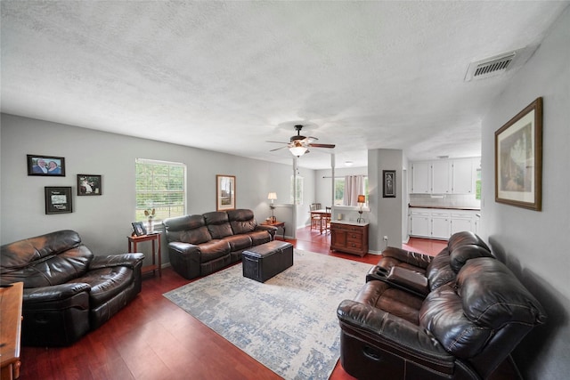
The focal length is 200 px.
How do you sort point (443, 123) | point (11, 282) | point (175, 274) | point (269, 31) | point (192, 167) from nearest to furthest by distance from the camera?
1. point (269, 31)
2. point (11, 282)
3. point (443, 123)
4. point (175, 274)
5. point (192, 167)

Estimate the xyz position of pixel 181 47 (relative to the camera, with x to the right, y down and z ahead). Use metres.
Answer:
(-0.70, -0.96, 1.37)

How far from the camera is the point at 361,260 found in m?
4.55

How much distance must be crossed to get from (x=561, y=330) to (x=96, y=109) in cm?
442

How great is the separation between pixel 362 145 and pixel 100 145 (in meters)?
4.87

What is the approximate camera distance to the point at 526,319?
40.6 inches

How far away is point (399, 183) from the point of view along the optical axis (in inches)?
192

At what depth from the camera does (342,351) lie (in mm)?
1614

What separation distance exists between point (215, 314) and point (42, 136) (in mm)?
3414

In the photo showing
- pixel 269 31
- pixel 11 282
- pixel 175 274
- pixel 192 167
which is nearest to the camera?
pixel 269 31

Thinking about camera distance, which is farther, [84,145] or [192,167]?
[192,167]

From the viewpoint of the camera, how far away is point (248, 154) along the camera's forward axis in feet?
18.5

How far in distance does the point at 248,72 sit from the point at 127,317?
3.10 metres

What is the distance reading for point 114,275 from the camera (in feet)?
8.61

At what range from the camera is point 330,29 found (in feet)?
4.00

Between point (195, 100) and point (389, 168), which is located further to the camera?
point (389, 168)

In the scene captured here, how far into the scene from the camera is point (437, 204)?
6543mm

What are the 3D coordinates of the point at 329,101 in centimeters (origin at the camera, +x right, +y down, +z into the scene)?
(49, -97, 221)

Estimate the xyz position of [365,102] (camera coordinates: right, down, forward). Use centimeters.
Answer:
(90, -97, 226)

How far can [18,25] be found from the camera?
119 centimetres

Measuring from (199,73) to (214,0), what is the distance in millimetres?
743

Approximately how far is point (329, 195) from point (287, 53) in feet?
25.9

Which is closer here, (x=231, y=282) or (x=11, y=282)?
(x=11, y=282)
